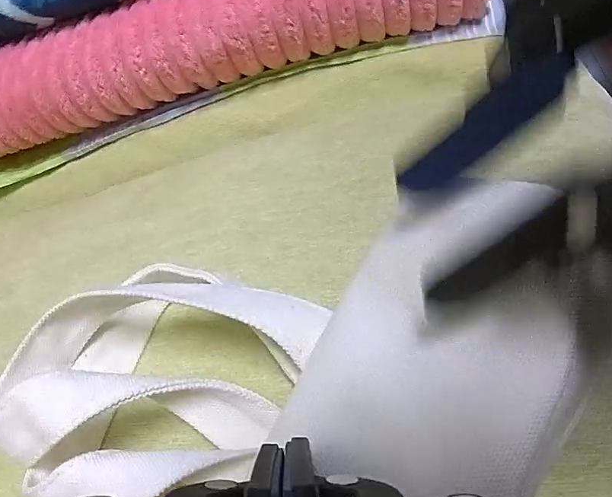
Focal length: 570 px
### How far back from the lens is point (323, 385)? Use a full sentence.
The scene depth at point (323, 385) is 16.9 cm.

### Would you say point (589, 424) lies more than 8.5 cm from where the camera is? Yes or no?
Yes.

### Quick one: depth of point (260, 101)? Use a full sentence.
Point (260, 101) sits 38.8 cm from the camera.

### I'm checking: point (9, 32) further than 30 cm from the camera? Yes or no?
Yes.

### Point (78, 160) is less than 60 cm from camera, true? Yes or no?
Yes.

